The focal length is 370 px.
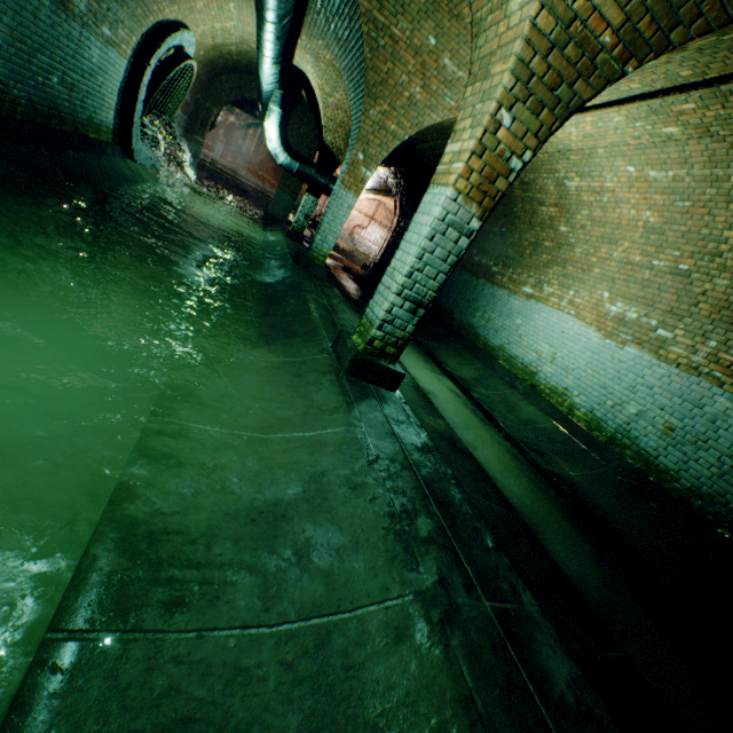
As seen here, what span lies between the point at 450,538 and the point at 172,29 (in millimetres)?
11499

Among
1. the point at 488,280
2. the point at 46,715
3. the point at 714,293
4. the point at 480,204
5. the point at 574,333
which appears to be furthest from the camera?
the point at 488,280

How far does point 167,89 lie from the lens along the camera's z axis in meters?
9.05

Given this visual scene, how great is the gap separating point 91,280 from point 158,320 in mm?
802

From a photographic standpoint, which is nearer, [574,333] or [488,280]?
[574,333]

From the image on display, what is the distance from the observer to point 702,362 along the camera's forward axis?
17.6ft

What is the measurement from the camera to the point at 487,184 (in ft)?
10.3

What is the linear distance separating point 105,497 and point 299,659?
120 centimetres

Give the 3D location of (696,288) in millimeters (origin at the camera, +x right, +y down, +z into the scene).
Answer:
(5061, -1202, 5613)

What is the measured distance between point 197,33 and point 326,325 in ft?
33.1

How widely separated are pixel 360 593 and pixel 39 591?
1211 millimetres

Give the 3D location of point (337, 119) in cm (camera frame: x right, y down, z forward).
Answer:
(-85, -716, 1063)

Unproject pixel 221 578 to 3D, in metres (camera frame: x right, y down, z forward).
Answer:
(-0.61, 0.90, 1.54)

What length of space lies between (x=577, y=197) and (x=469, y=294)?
13.0ft

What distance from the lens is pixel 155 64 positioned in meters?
8.15

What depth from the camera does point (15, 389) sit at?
2070mm

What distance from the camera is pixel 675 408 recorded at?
5.48 meters

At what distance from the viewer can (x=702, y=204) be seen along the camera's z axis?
5305 millimetres

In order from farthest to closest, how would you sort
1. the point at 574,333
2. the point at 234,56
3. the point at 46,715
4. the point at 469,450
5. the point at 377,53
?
the point at 234,56 → the point at 574,333 → the point at 377,53 → the point at 469,450 → the point at 46,715

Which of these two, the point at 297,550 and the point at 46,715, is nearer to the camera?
the point at 46,715

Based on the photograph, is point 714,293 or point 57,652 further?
point 714,293

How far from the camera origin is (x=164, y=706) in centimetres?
114

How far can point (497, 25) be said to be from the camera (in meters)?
2.88
